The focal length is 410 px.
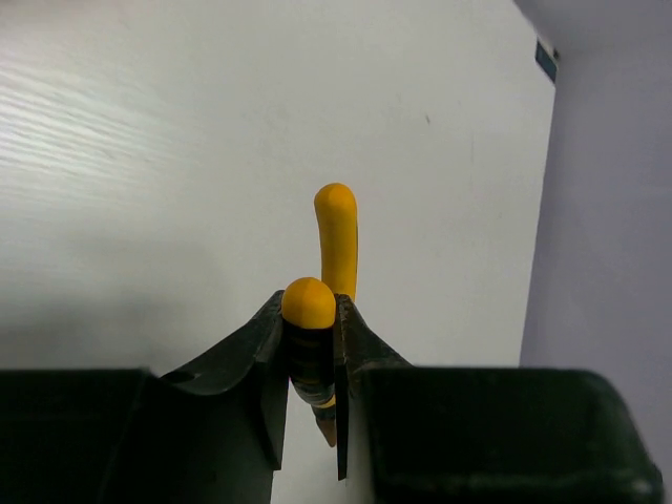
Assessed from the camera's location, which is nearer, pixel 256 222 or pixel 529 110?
pixel 256 222

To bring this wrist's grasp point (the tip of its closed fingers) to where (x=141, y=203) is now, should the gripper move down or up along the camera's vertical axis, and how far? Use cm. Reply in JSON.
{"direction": "up", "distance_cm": 4.8}

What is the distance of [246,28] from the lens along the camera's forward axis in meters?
0.279

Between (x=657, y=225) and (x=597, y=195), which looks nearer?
(x=657, y=225)

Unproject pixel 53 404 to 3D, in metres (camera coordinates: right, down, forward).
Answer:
(-0.022, 0.012, 0.033)

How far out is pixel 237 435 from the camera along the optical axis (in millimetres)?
60

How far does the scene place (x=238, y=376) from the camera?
0.074 metres

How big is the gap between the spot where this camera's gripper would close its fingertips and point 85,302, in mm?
152

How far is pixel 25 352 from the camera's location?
21.1 centimetres

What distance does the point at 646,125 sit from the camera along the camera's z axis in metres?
0.657

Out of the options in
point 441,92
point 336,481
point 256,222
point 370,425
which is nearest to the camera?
point 370,425

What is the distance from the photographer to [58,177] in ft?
0.696

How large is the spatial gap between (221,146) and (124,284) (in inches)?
4.23

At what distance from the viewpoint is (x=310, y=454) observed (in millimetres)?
371

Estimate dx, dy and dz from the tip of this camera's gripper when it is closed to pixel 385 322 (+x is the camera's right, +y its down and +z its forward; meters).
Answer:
(0.066, 0.053, 0.281)

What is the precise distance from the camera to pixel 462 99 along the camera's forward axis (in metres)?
0.491

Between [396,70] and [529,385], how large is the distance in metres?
0.414

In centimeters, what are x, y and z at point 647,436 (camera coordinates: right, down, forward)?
(50.2, 28.3, 64.2)

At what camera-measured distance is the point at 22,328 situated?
20.8 centimetres

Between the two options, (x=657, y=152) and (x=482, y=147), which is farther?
(x=657, y=152)

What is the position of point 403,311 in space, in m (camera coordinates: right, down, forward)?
(0.083, 0.060, 0.451)

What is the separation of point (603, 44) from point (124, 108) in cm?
77.4

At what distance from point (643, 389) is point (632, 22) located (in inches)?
22.21

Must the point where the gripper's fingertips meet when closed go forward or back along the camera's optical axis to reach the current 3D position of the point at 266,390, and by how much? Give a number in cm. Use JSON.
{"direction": "back", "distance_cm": 6.8}

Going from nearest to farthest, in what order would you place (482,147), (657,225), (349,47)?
(349,47)
(482,147)
(657,225)

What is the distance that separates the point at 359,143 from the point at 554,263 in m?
0.542

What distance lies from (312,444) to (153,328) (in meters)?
0.195
